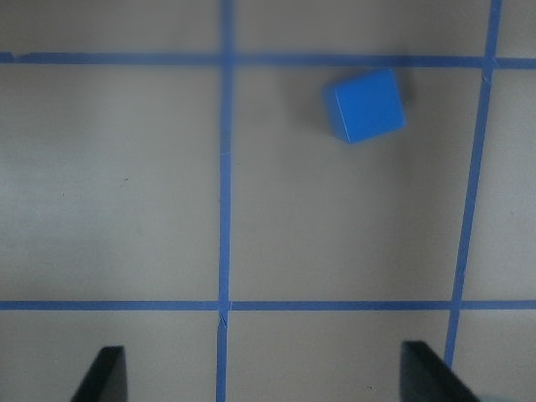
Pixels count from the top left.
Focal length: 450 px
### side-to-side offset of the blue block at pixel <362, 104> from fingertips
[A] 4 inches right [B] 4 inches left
A

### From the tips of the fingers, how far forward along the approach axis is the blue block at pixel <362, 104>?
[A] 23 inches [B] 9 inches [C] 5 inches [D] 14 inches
B

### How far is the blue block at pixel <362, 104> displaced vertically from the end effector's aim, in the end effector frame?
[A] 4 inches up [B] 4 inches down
A

